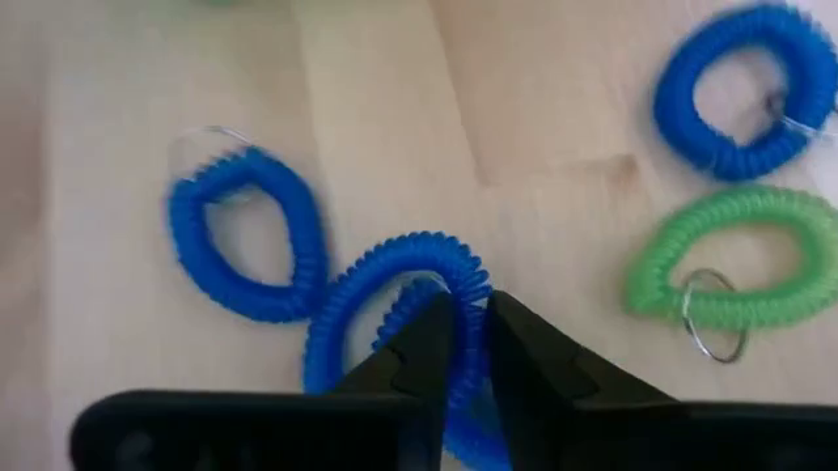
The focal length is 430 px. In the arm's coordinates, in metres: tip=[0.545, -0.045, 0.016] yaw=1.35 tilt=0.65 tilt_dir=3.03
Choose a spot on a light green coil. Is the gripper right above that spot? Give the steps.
Light green coil: pixel (778, 306)
Where the gripper would land: (461, 313)
Gap right in the image ≈ 0.082 m
Gap up in the image ≈ 0.002 m
Image right, in the arm's axes = (cos(yaw), sin(yaw)) = (cos(1.35), sin(1.35)) = (0.219, 0.976)
Image up, in the arm's axes = (-sin(yaw), cos(yaw)) = (-0.976, 0.219)
Move = gap right · image right + gap up · image up = 0.082 · (0.219, 0.976) + 0.002 · (-0.976, 0.219) = (0.016, 0.080) m
Goal = tip + move = (0.545, -0.045) + (0.016, 0.080) = (0.561, 0.035) m
Distance to move = √(0.016² + 0.080²) = 0.082 m
Lined up (within 0.02 m)? 0.082 ≥ 0.02, so no
